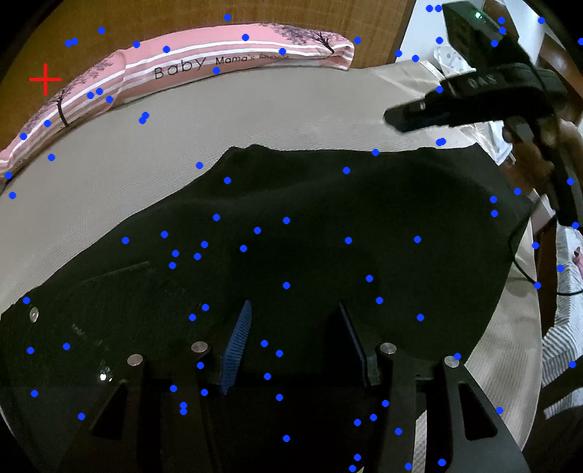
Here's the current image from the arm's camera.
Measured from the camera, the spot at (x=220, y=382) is 0.059 meters away.
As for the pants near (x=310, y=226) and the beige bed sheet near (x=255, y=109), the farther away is the beige bed sheet.
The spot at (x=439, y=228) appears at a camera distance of 0.160 meters.
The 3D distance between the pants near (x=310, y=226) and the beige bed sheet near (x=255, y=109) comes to 0.217 meters.
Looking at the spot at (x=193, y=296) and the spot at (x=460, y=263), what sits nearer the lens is the spot at (x=193, y=296).
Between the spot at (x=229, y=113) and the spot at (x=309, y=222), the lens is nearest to the spot at (x=309, y=222).
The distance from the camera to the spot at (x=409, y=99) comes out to 0.409 meters.
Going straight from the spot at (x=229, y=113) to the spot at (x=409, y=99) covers 0.441 meters.
